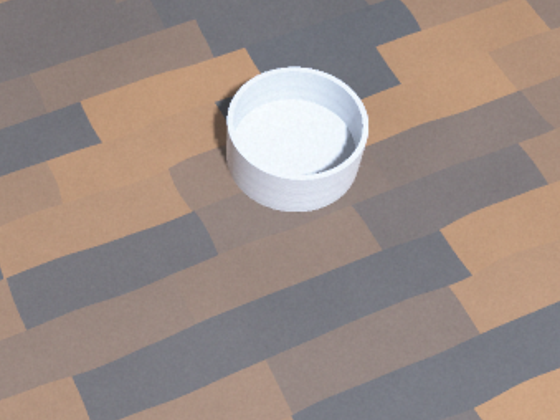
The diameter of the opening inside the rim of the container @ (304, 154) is 3.7 centimeters.
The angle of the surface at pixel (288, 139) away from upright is 90°.
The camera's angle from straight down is 33°.
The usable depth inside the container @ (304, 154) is 1.2 centimeters.
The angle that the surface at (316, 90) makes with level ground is 89°.
